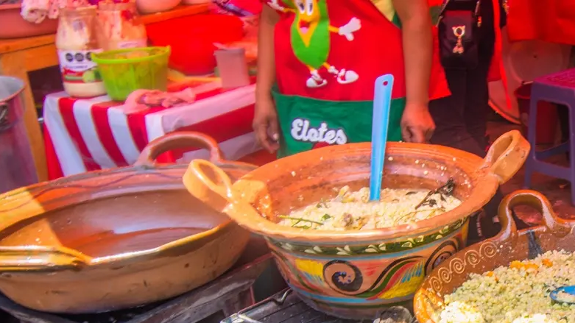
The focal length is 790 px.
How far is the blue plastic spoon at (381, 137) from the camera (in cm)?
170.6
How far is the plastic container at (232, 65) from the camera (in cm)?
325.0
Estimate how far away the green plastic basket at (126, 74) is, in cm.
317.0
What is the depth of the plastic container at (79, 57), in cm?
330.7
